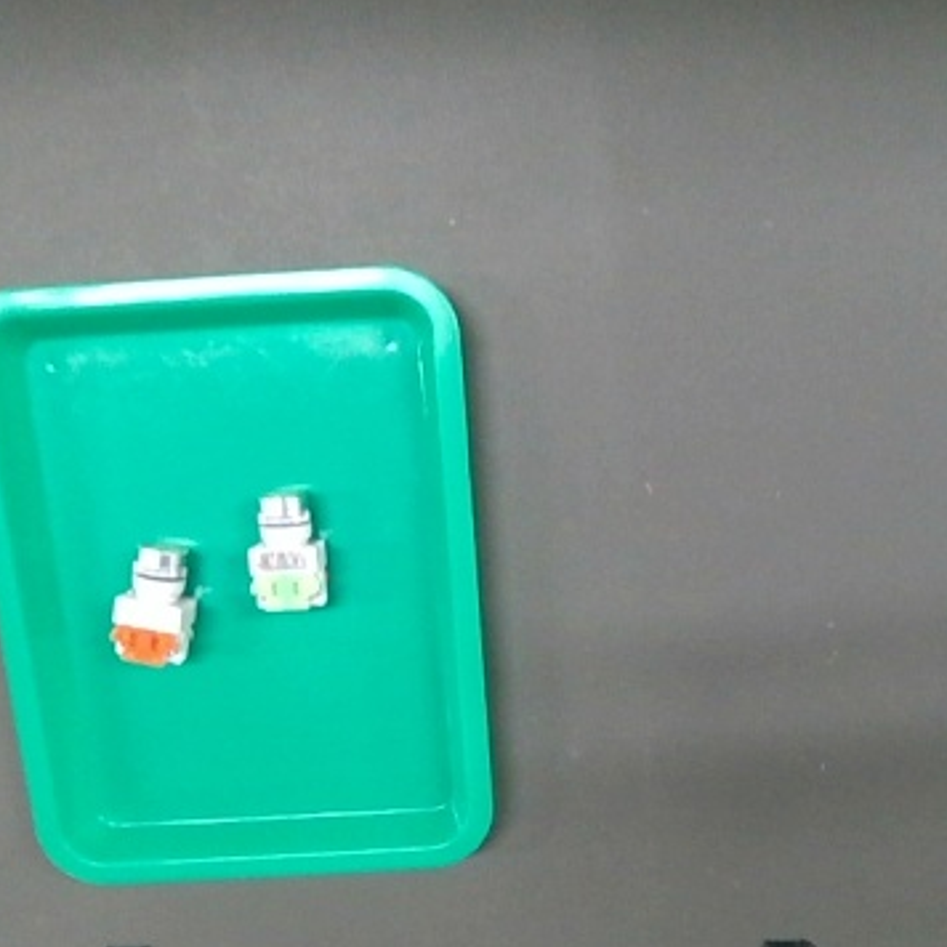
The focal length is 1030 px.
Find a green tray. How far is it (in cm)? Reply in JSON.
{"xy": [134, 413], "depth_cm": 56.3}
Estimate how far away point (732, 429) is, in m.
0.566
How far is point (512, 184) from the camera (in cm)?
53.6
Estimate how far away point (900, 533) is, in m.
0.580
